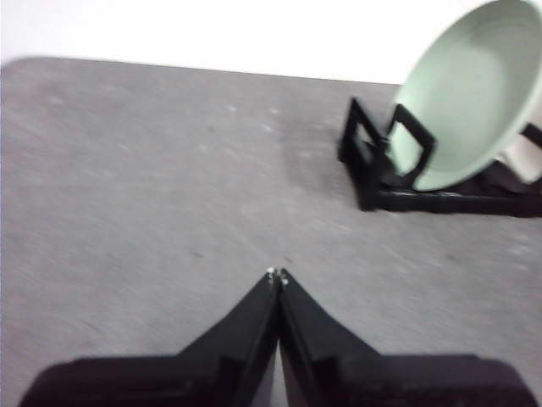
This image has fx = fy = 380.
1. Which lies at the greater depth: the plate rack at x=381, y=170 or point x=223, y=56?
Point x=223, y=56.
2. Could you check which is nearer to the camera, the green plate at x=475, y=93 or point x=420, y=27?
The green plate at x=475, y=93.
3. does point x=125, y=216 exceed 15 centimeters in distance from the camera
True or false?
True.
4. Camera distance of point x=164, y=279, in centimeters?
27.9 centimeters.
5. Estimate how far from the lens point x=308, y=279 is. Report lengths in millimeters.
299 millimeters.
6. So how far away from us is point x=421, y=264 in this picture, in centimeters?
33.1 centimeters.
